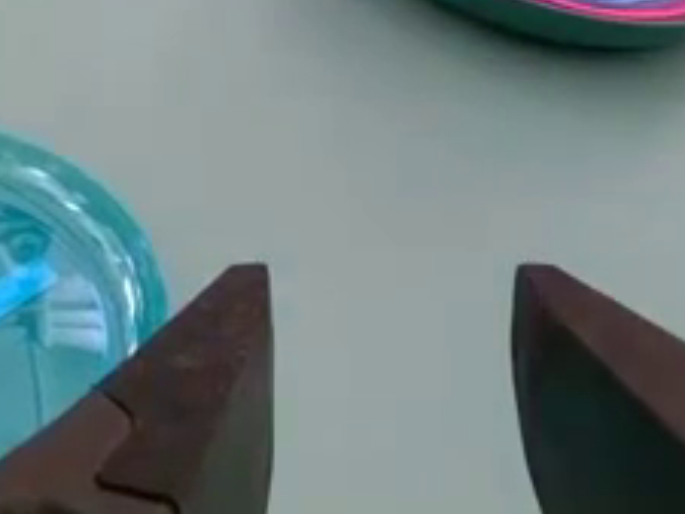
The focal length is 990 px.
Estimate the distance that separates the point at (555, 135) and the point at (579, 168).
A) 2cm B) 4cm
A)

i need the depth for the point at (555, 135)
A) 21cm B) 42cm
B)

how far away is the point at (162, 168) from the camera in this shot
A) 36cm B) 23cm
A)

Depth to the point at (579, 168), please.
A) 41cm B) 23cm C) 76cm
A)

